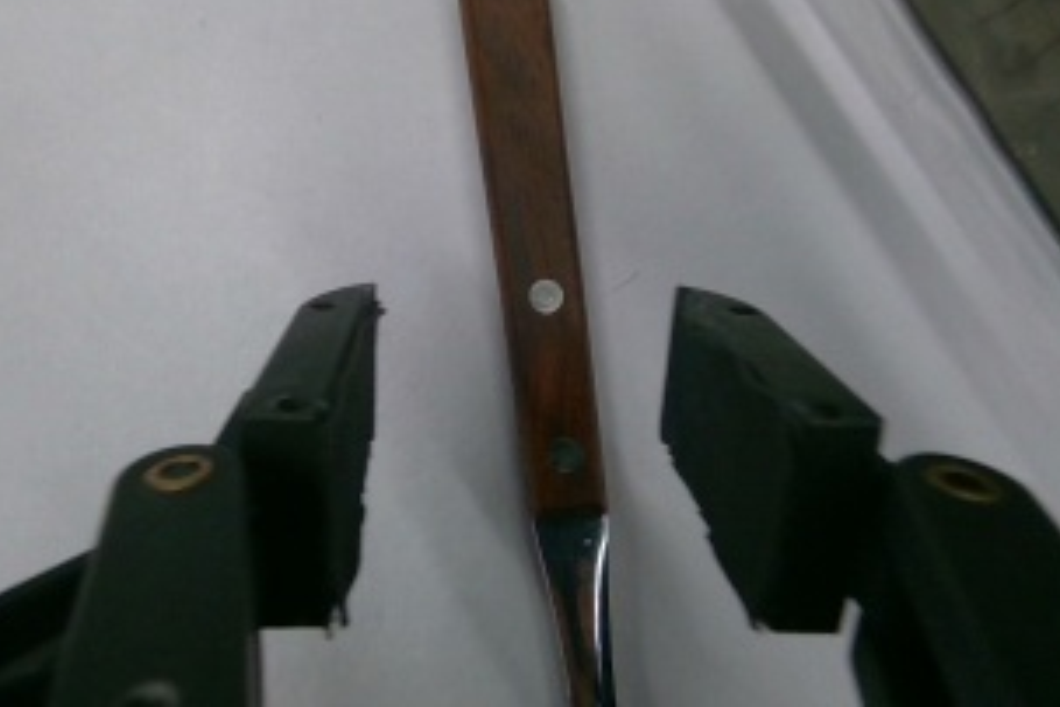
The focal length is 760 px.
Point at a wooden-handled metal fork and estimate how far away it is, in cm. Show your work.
Position in the image: (533, 243)
Edges: (509, 341), (585, 332)
Size in the image = √((585 − 509)² + (341 − 332)²) = 77 px
Actual size ≈ 1.3 cm
Depth = focal length × actual size ÷ size in the image = 760 × 1.3 ÷ 77 = 12.8 cm
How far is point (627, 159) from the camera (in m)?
0.141
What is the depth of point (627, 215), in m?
0.140
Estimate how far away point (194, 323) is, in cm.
13.7
